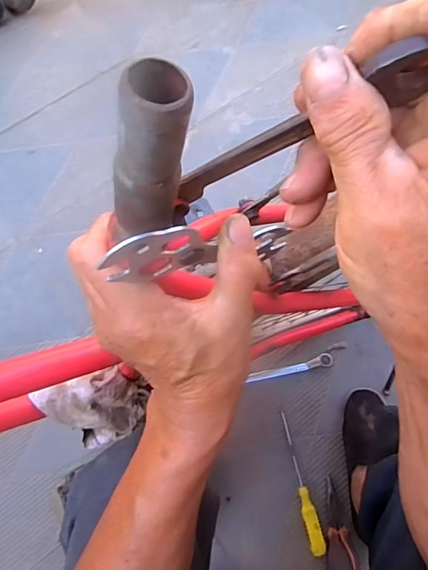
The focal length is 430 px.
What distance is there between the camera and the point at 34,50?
1.225m

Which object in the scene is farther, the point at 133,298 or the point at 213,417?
the point at 213,417

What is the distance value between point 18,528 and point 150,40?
115.5cm

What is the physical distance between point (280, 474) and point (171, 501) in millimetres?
585

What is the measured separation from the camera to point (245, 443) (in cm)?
80.6

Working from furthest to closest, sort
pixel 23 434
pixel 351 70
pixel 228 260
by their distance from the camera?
pixel 23 434, pixel 228 260, pixel 351 70

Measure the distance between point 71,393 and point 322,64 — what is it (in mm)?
441

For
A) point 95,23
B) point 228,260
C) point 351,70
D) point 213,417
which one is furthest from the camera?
point 95,23

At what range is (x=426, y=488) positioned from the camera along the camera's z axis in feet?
0.737

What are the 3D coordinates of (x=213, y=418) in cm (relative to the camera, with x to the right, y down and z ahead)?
(0.1, 7.9, 25.4)

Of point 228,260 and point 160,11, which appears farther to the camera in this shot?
point 160,11

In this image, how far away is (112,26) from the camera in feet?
3.927

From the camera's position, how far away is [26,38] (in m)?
1.243

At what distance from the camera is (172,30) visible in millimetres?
1191

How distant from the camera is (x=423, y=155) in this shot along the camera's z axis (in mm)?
135

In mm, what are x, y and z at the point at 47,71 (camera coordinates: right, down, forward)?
(-440, -574, 1198)

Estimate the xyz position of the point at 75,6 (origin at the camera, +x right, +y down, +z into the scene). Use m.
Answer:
(-0.392, -0.805, 1.281)

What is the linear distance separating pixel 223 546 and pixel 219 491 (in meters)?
0.087

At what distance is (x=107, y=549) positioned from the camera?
28.0 cm

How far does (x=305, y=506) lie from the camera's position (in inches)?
29.36

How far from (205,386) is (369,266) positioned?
0.432 ft

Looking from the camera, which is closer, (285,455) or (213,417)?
(213,417)

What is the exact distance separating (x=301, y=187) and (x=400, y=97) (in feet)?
0.157
